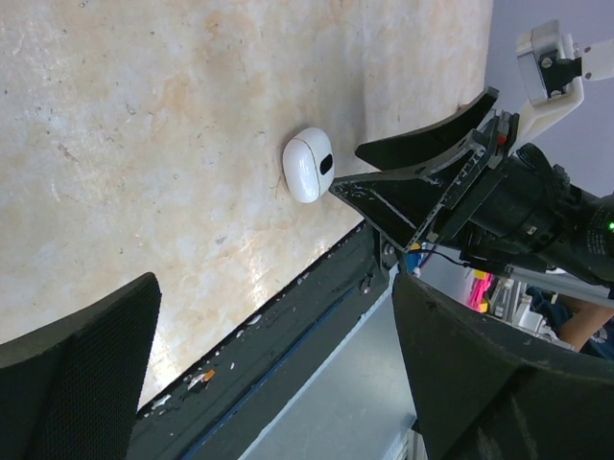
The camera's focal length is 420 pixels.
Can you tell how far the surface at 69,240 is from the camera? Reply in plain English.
Seen from the camera, the surface at 69,240 lies at a depth of 0.195 m.
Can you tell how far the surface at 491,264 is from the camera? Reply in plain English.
Seen from the camera, the surface at 491,264 lies at a depth of 0.454 m.
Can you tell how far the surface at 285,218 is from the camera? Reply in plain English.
Seen from the camera, the surface at 285,218 lies at a depth of 0.333 m.
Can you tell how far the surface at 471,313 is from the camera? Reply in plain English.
Seen from the camera, the surface at 471,313 lies at a depth of 0.109 m.
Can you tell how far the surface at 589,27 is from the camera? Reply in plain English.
Seen from the camera, the surface at 589,27 lies at a depth of 0.578 m.
